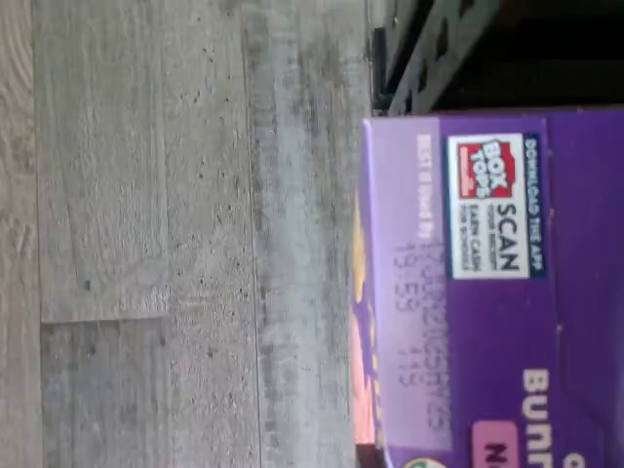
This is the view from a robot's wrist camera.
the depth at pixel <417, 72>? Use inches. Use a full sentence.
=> The distance from the camera to pixel <417, 72> is 9.5 inches.
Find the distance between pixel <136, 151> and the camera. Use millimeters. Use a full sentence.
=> The camera sees pixel <136, 151> at a depth of 396 millimeters.
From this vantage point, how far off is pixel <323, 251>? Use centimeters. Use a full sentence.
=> The depth of pixel <323, 251> is 39.5 centimeters.
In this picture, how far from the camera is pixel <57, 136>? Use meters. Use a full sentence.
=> The range from the camera to pixel <57, 136> is 0.396 meters.
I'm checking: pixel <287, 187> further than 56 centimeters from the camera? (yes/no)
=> no
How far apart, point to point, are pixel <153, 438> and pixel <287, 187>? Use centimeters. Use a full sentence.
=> Measured point to point, pixel <153, 438> and pixel <287, 187> are 18.6 centimeters apart.
